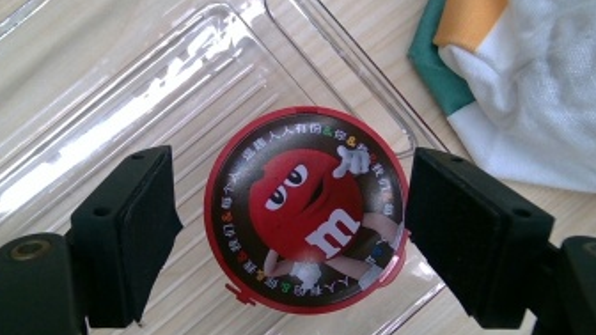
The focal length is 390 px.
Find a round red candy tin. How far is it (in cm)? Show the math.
Pixel: (305, 186)
Opposite edges: (305, 107), (305, 312)
Apparent size = 312 - 107 = 205 px
Real size ≈ 6.3 cm
Depth = focal length × real size / apparent size = 390 × 6.3 / 205 = 12.0 cm
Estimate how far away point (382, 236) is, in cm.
11.8
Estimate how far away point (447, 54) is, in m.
0.174
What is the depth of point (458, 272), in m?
0.085
